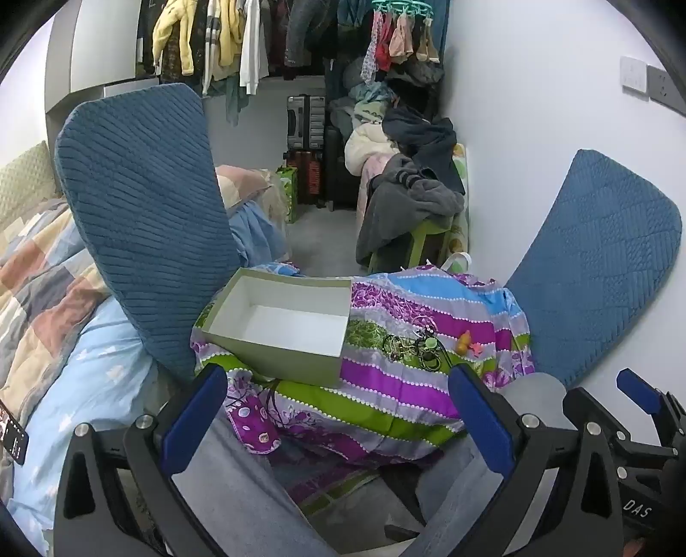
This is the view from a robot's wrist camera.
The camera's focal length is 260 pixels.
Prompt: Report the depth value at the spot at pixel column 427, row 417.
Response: About 16.7 inches.

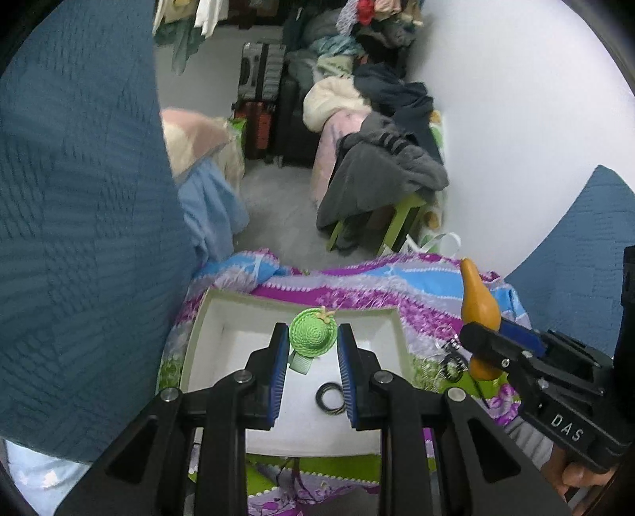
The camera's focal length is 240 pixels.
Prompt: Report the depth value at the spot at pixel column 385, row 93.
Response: About 33.4 inches.

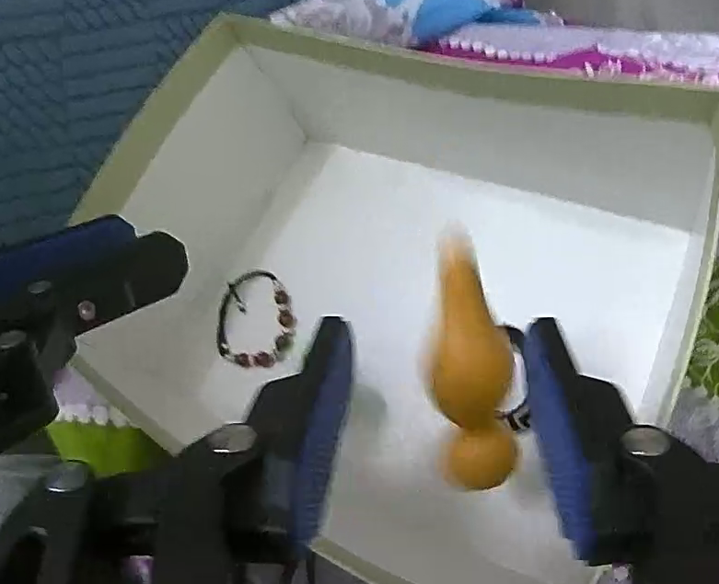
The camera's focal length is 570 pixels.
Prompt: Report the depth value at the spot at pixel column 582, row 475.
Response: About 3.0 inches.

